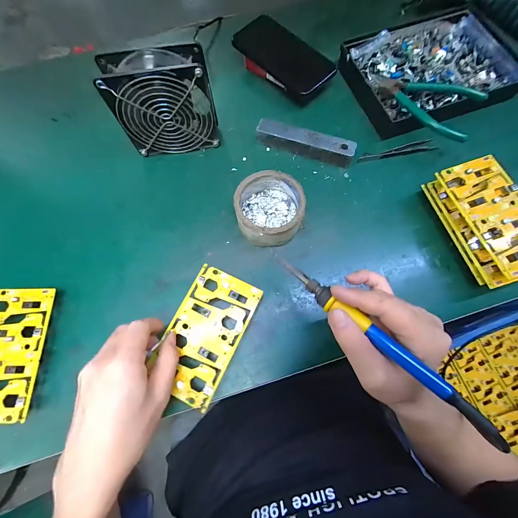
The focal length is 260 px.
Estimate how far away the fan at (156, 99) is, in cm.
33.5
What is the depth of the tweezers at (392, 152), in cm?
37.4
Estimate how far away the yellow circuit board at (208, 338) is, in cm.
28.8
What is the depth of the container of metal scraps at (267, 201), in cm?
32.9
